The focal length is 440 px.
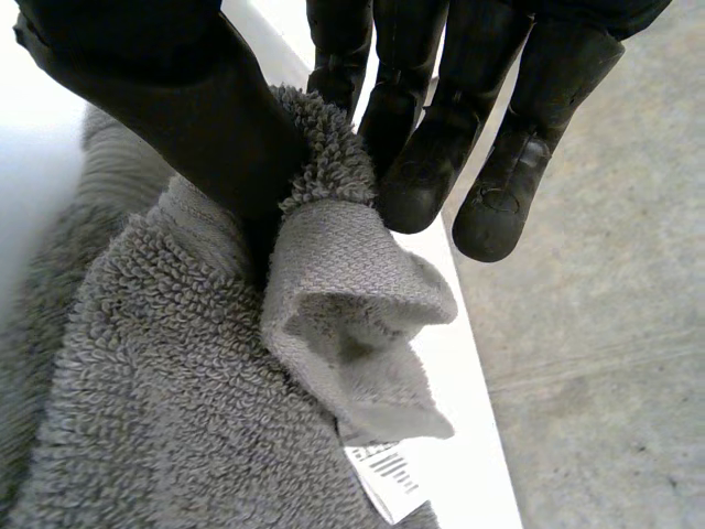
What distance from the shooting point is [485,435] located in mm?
511

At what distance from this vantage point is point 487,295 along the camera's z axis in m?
0.638

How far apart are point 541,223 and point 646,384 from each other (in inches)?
9.73

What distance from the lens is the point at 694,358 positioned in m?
0.487

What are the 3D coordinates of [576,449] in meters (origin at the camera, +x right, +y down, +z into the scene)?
(0.274, 0.226, 0.516)

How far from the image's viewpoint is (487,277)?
648mm

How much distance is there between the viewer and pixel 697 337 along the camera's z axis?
19.36 inches

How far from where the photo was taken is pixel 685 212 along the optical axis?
540mm

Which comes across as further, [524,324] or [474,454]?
[524,324]

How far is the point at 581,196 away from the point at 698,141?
15.0 centimetres

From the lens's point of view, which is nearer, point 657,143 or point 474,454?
point 474,454

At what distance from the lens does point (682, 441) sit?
469 mm

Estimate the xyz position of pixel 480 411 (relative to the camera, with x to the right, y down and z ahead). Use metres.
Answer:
(0.163, 0.186, 0.533)

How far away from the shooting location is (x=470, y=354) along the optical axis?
0.583m

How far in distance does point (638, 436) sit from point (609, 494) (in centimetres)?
7.2

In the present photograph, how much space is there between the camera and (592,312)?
21.97 inches

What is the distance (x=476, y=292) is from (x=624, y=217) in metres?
0.219

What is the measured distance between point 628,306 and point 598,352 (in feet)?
0.222

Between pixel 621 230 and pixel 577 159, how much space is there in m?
0.130

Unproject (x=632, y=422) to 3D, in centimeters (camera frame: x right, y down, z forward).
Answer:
(32.9, 18.7, 49.7)

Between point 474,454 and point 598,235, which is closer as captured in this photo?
point 474,454
